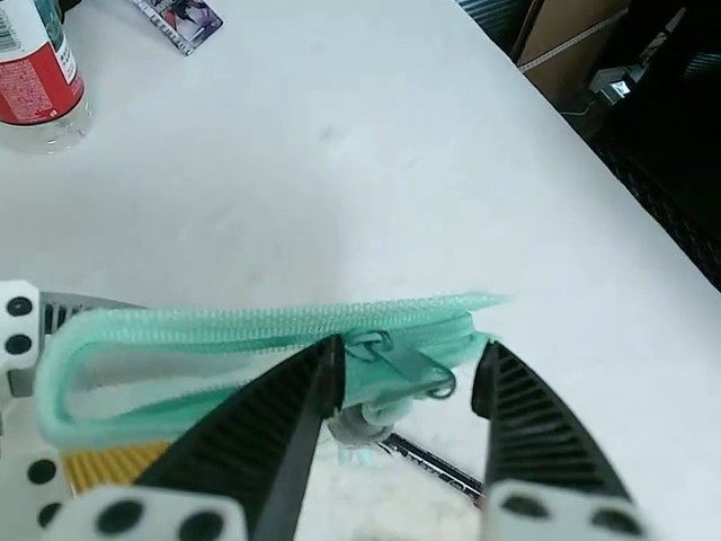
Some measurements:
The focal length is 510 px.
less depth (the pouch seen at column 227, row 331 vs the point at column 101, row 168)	The pouch seen at column 227, row 331
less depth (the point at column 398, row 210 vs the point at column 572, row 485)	The point at column 572, row 485
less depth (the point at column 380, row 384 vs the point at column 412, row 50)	The point at column 380, row 384
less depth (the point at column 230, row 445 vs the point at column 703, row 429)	The point at column 230, row 445
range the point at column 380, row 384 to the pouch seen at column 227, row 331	0.047 m
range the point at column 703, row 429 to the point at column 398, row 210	0.279 m
